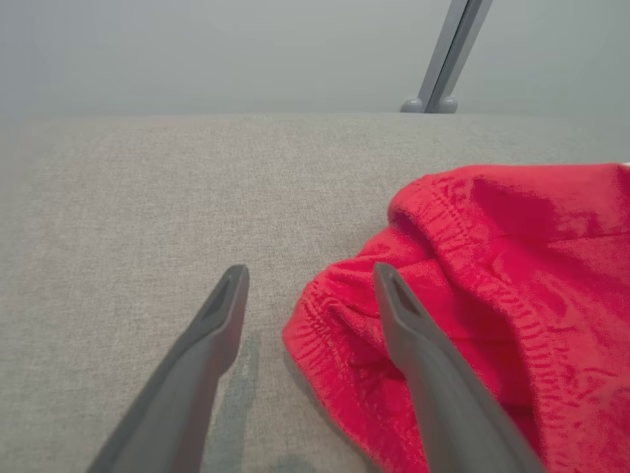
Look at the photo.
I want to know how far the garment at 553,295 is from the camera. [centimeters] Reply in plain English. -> The estimated depth of the garment at 553,295 from the camera is 12.9 centimeters.
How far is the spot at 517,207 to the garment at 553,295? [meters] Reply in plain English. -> Going straight from the spot at 517,207 to the garment at 553,295 covers 0.040 meters.
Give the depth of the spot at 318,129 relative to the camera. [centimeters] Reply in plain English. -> Looking through the camera, the spot at 318,129 is about 27.0 centimeters away.
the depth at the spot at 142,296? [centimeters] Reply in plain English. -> Seen from the camera, the spot at 142,296 lies at a depth of 14.9 centimeters.
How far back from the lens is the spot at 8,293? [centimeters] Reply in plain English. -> The range from the camera to the spot at 8,293 is 14.6 centimeters.
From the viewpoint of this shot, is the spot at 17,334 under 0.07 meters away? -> no
